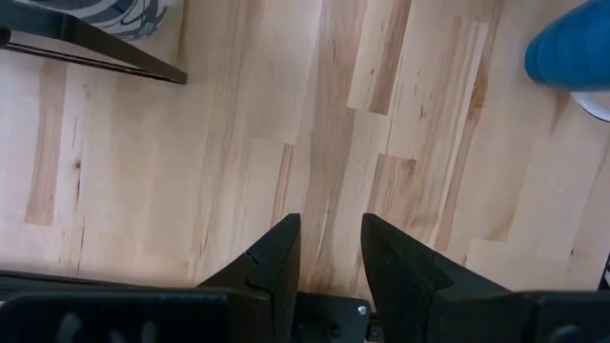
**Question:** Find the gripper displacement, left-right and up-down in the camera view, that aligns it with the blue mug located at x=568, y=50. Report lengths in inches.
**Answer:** 8.7 inches right / 2.6 inches up.

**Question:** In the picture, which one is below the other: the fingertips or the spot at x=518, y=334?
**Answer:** The spot at x=518, y=334.

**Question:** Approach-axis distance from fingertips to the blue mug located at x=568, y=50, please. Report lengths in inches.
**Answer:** 7.8 inches.

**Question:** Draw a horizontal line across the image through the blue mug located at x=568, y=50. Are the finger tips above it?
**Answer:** No.

